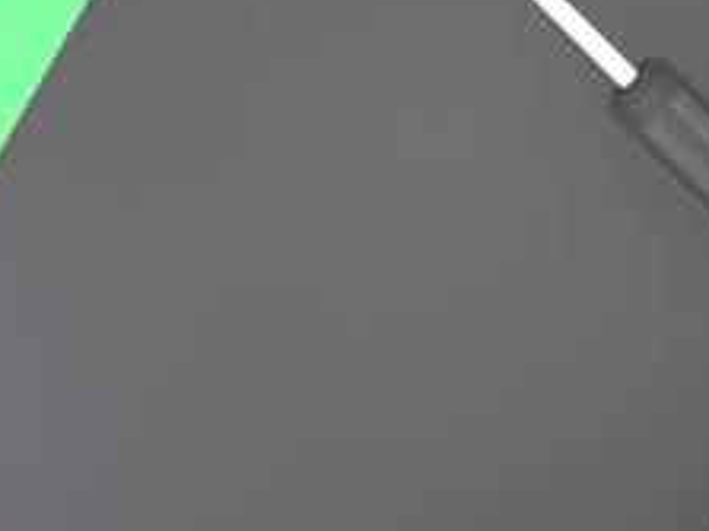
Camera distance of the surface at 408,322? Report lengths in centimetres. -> The estimated depth of the surface at 408,322 from the camera is 32.4cm.
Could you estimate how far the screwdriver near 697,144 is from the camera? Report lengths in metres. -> The distance from the camera to the screwdriver near 697,144 is 0.295m.
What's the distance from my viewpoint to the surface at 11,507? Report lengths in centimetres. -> In camera coordinates, the surface at 11,507 has a depth of 33.0cm.
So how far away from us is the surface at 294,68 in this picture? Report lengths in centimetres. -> The camera sees the surface at 294,68 at a depth of 31.1cm.
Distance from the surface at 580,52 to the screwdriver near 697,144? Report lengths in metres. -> The distance of the screwdriver near 697,144 from the surface at 580,52 is about 0.042m.
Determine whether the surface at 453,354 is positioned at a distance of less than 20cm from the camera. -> Nope.
